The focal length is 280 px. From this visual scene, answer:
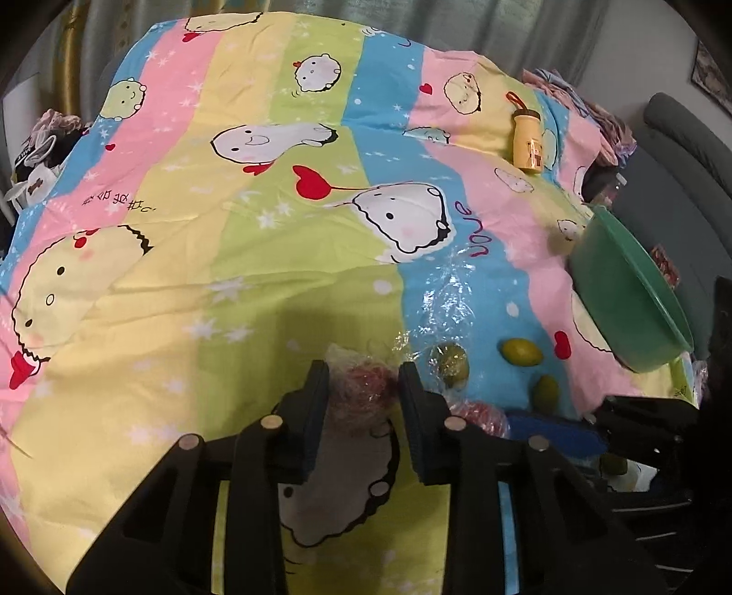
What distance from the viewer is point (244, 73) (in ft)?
1.00

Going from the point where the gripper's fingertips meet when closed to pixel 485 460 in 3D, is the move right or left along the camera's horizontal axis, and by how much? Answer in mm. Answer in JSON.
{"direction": "right", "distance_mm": 32}

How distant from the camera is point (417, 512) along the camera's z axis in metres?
0.10

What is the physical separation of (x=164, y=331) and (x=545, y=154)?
794 mm

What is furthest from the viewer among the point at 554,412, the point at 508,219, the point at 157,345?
the point at 508,219

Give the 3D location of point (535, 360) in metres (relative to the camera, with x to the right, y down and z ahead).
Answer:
(0.116, 0.042, 0.164)

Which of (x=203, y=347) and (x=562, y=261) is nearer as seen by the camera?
(x=203, y=347)

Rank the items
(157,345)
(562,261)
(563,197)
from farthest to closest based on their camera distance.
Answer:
(563,197) > (562,261) > (157,345)

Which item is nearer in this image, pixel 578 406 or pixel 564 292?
pixel 578 406

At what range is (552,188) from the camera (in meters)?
0.49

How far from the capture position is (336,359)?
131 mm

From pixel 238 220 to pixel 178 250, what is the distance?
48mm

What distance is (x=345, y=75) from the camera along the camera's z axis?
0.36 metres

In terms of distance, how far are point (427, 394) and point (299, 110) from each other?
462mm

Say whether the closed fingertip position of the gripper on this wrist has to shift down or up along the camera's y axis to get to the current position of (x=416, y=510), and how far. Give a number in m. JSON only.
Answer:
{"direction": "down", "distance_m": 0.064}

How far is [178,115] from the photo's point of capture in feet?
0.94

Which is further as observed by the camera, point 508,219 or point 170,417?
point 508,219

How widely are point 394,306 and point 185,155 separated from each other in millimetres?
289

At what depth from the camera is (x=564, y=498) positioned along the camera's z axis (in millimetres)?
45

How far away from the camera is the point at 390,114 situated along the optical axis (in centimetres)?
42.5

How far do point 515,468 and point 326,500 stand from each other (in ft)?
0.26

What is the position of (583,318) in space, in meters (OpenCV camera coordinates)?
(0.207, 0.019, 0.209)

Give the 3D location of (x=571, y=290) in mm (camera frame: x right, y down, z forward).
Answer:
(203, -8, 225)

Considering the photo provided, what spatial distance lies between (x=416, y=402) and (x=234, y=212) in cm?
16.8

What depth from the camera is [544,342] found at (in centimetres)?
18.6

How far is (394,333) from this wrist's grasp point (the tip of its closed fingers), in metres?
0.04

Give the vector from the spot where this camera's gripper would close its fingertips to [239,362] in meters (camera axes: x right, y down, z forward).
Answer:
(-0.065, -0.003, 0.000)
